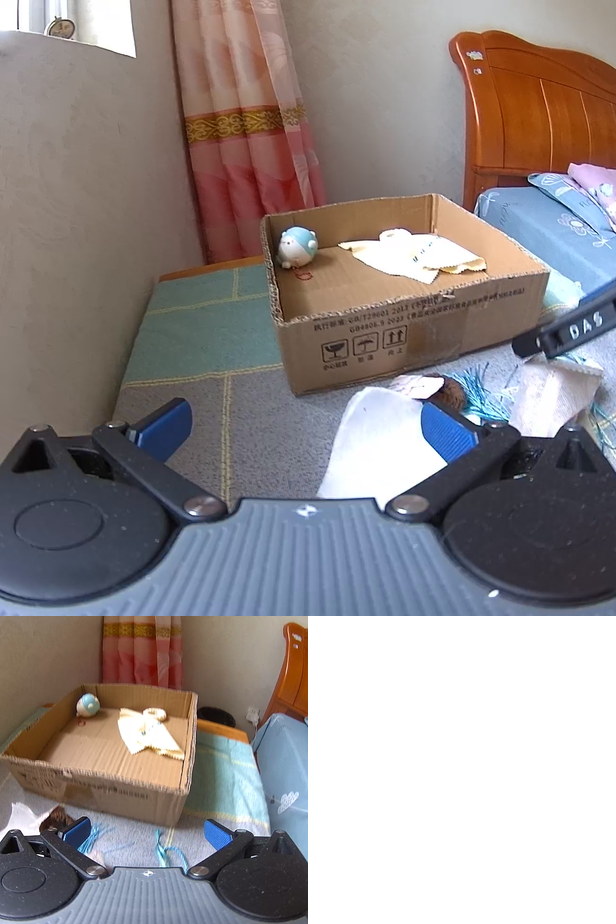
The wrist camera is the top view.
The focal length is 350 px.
camera to point (66, 390) longer than camera to the pale yellow cloth near (419, 256)? True or false? -> false
Depth estimate for point (353, 149), please. Answer in a sentence. -> The distance between the camera and point (353, 149) comes out to 47.0 inches.
Which one is more distant from the lens: the pink curtain near (248, 142) or the wooden headboard near (561, 110)? Answer in a sentence. -> In this photo, of the pink curtain near (248, 142) and the wooden headboard near (561, 110), the more distant one is the wooden headboard.
Depth check: is the beige pouch near (553, 394) in front of the open cardboard box near (405, 326) from the camera's point of view? True or false? -> true
In terms of depth, which comes first from the camera: point (162, 443) or the white cloth near (382, 445)? Answer in a sentence. -> When point (162, 443) and the white cloth near (382, 445) are compared by distance to the camera, the closer is point (162, 443).
